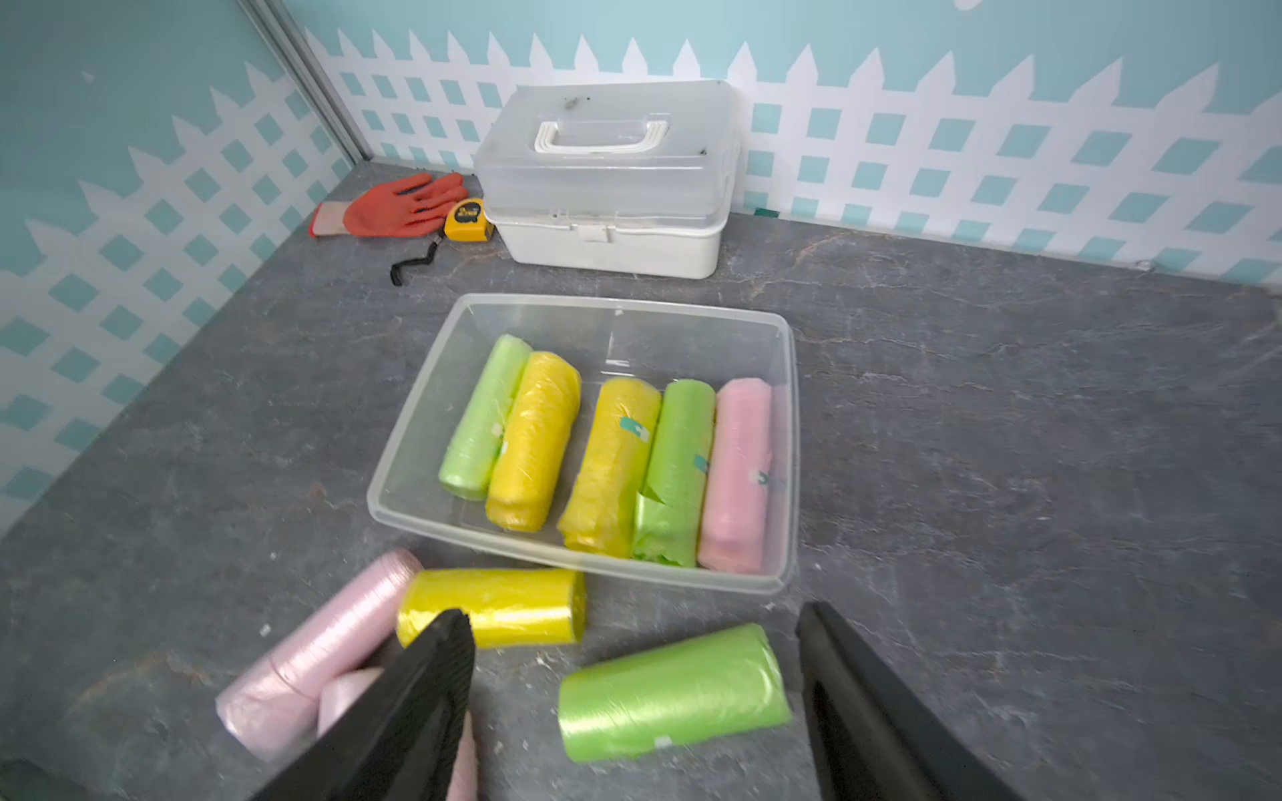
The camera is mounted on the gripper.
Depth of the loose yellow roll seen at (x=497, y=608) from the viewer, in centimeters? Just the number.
31.6

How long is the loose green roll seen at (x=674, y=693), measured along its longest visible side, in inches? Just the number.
5.6

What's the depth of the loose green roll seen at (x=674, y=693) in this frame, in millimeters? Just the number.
284

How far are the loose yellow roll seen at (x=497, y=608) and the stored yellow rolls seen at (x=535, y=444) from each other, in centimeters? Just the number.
11.9

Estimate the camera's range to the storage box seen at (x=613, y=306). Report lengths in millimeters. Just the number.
393

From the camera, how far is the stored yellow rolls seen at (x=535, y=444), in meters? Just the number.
0.378

